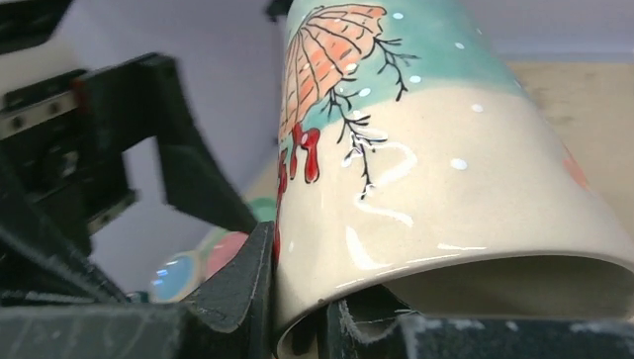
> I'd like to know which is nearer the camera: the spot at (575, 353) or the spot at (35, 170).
The spot at (575, 353).
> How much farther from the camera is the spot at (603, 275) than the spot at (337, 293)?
2.7 centimetres.
